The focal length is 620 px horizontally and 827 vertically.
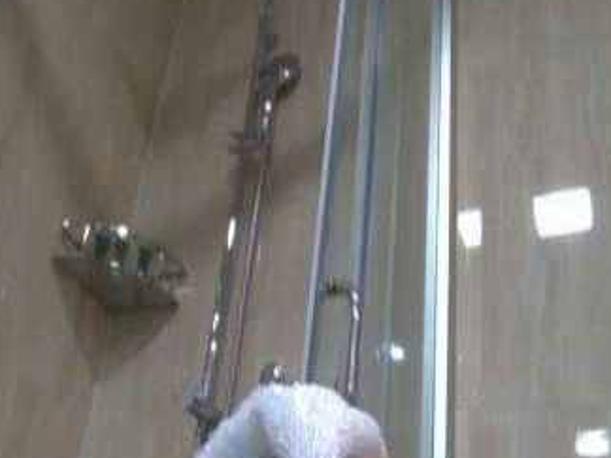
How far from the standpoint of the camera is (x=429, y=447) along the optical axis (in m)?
1.033

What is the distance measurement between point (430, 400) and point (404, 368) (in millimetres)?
129

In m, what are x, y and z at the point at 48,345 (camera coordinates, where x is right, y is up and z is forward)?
(-0.586, -0.199, 1.355)

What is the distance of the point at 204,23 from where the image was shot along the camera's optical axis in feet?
6.249

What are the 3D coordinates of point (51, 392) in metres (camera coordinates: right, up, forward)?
(-0.578, -0.279, 1.351)

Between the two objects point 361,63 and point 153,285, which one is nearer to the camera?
point 361,63

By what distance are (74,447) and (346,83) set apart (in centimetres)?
95.3

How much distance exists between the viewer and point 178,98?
1.810 m

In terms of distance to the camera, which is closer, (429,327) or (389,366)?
(389,366)

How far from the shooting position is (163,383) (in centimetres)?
139.0

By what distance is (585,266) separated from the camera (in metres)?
1.123

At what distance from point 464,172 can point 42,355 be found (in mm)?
971

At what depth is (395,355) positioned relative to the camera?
92.1 centimetres

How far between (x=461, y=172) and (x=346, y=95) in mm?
507

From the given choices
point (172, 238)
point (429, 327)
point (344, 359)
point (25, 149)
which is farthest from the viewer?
point (172, 238)

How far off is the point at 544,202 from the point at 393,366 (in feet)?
1.570

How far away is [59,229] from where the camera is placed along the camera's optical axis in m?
1.431

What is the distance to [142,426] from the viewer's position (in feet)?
4.469

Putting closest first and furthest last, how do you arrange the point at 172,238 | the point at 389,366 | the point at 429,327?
the point at 389,366 < the point at 429,327 < the point at 172,238

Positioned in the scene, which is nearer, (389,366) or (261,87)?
(389,366)

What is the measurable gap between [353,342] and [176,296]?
790mm

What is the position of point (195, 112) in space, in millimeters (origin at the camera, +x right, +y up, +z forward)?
(-317, 248, 1754)

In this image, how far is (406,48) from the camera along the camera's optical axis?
122.9 centimetres
